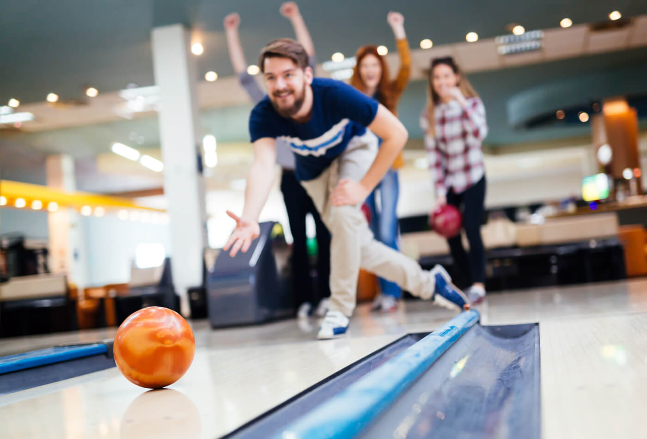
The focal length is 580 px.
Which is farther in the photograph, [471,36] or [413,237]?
[471,36]

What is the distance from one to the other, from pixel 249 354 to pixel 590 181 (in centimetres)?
903

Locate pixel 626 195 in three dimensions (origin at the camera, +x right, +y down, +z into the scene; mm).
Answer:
(4669, -367, 8977)

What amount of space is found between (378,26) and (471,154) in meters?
2.98

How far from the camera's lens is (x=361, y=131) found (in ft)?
8.48

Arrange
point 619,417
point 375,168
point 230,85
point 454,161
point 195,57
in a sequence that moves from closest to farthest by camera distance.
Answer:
1. point 619,417
2. point 375,168
3. point 454,161
4. point 195,57
5. point 230,85

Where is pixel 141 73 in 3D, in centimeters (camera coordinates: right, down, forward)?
(-203, -163, 652)

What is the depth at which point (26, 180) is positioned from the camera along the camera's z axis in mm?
12609

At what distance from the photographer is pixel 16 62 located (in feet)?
19.4

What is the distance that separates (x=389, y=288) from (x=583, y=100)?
7.98m

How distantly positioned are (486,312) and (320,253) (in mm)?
1341

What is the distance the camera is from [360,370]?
149cm

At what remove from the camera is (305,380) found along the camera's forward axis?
4.51 feet

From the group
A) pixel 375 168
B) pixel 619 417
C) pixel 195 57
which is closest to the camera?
pixel 619 417

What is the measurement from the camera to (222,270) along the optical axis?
3797 mm

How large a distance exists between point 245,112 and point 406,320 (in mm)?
7100

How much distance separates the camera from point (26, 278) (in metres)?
6.57

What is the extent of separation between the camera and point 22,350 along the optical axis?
3.54 m

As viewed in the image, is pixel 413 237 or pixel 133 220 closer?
pixel 413 237

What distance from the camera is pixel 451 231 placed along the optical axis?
3.46 metres

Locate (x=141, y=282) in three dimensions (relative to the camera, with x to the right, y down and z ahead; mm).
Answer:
(-1682, 579, 5387)

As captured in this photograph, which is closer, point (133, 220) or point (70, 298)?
point (70, 298)

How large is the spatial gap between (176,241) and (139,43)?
2043mm
